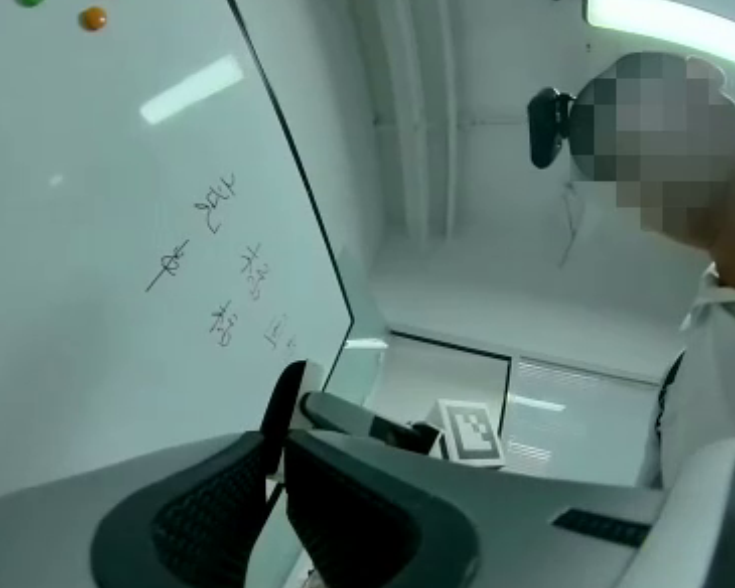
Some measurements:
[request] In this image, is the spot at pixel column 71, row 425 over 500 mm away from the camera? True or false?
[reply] false
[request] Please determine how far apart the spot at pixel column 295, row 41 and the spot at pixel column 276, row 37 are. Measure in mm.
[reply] 164 mm
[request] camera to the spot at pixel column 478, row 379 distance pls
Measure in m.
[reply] 2.321 m
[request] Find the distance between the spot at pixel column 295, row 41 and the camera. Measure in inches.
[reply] 44.0 in
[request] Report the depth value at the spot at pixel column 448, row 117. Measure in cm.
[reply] 207.1 cm
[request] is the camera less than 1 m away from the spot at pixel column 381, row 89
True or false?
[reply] false
